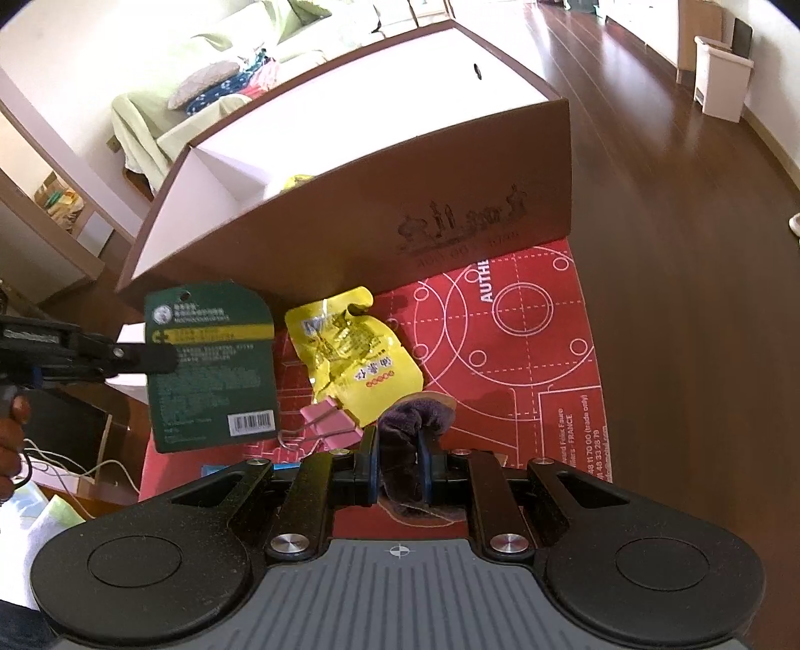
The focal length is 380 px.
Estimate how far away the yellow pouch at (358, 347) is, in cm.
27.1
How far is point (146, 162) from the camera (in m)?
1.30
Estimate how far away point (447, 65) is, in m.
0.32
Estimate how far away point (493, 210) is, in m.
0.22
